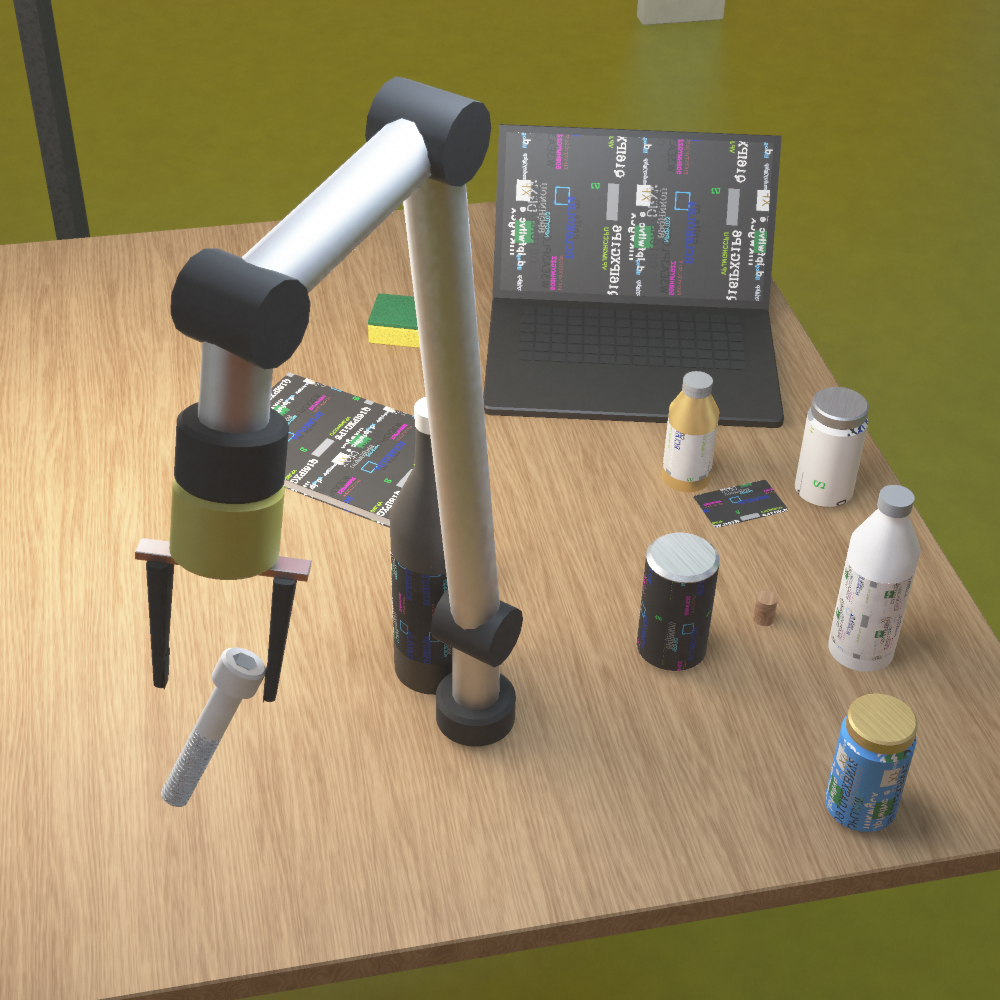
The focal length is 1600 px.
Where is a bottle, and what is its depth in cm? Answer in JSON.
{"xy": [691, 435], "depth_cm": 164.6}
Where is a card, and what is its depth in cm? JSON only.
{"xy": [740, 503], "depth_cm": 168.2}
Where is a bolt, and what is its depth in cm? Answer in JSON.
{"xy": [227, 695], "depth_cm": 103.0}
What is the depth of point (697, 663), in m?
1.495
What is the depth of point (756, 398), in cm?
180.5
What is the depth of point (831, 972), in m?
2.240
